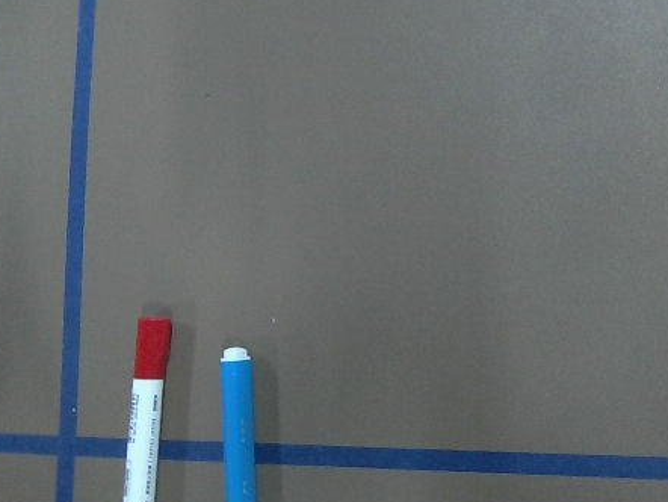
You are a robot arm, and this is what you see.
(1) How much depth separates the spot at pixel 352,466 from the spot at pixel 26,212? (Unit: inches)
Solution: 2.5 inches
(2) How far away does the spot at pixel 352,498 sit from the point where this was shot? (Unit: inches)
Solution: 13.5 inches
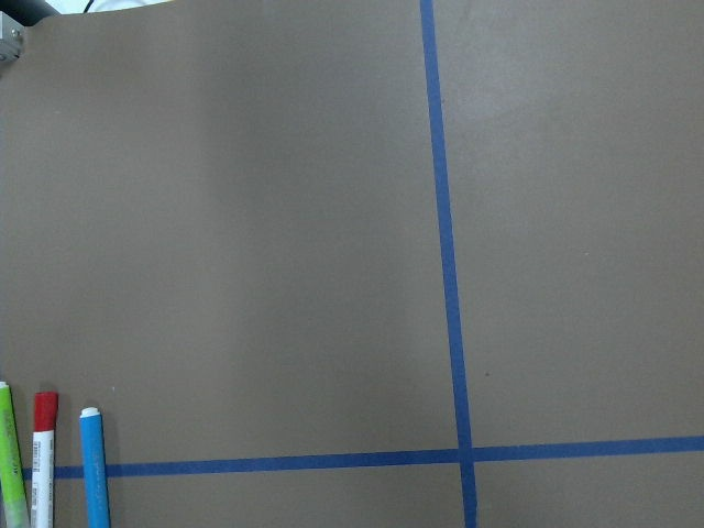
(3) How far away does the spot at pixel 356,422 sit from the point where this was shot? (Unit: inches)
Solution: 15.3 inches
